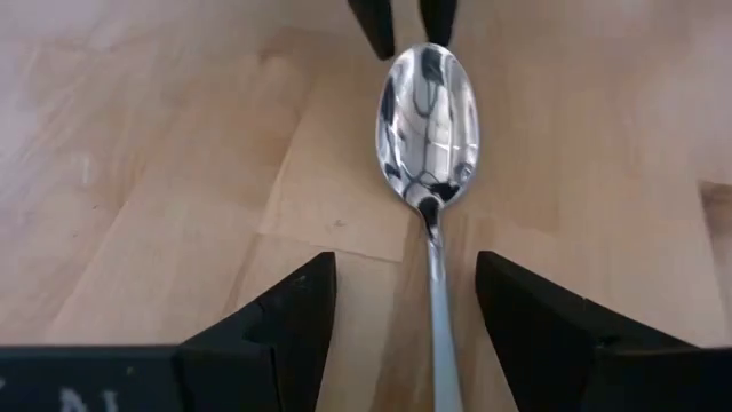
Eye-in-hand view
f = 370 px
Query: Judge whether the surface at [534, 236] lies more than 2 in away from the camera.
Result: Yes.
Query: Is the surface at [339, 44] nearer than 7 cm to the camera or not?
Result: No.
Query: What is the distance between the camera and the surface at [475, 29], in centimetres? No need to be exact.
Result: Roughly 14 cm.
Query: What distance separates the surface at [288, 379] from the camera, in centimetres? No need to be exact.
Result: Roughly 7 cm.
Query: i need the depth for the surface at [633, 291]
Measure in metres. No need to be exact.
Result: Roughly 0.10 m.
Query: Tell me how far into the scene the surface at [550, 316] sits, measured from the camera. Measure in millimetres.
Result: Roughly 69 mm.
